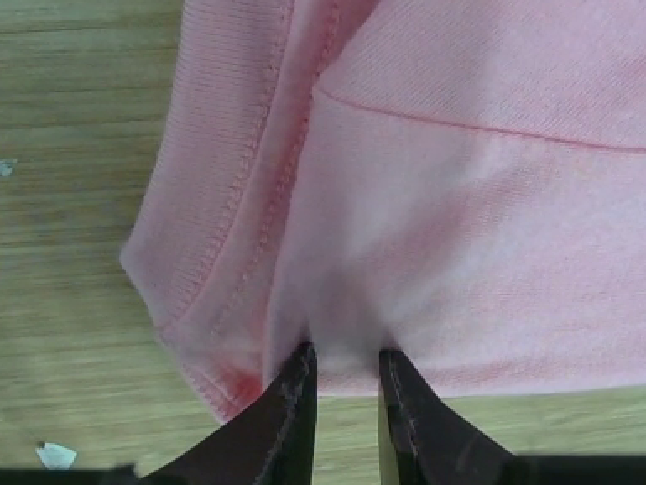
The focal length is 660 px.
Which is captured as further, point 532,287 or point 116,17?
point 532,287

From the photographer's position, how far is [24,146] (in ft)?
0.364

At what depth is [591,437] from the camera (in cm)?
18.9

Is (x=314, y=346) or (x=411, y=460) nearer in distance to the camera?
(x=411, y=460)

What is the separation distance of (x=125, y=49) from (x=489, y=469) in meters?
0.079

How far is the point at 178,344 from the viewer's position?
14.1cm

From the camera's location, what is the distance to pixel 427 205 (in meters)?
0.125

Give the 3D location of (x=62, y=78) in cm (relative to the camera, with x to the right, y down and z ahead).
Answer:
(-3.9, -2.5, 10.4)

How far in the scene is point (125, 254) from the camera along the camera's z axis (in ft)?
0.417

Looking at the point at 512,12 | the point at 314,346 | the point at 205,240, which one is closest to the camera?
the point at 512,12

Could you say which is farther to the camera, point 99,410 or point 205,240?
point 99,410

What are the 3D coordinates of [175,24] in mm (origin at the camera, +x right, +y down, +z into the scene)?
(-21, -32, 100)

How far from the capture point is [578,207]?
0.419ft

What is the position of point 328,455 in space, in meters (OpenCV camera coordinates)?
(0.001, 0.059, 0.181)

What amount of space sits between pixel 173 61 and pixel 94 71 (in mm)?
12

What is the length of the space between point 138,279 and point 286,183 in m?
0.036

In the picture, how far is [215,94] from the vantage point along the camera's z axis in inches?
4.22

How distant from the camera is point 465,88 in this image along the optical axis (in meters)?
0.110

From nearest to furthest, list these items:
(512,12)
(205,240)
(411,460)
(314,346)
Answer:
(411,460) < (512,12) < (205,240) < (314,346)

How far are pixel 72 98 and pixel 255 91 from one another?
0.093ft

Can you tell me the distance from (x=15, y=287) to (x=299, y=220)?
0.186 feet

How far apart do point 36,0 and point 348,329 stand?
8.5 cm

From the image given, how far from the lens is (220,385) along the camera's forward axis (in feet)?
0.500
